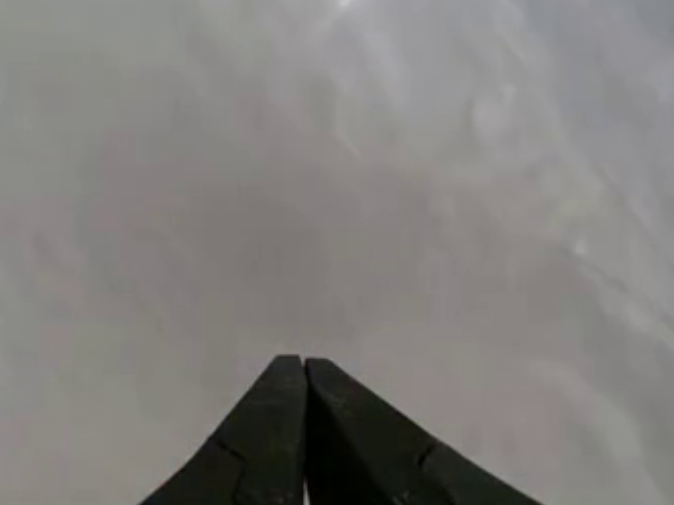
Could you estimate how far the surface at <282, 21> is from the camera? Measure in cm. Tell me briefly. Roughly 13.3 cm from the viewpoint.
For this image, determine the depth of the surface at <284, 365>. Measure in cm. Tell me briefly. The camera is 10.0 cm from the surface at <284, 365>.
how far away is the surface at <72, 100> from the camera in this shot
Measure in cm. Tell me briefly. About 13.1 cm.
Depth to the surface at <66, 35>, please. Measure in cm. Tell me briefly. I'd estimate 12.8 cm.
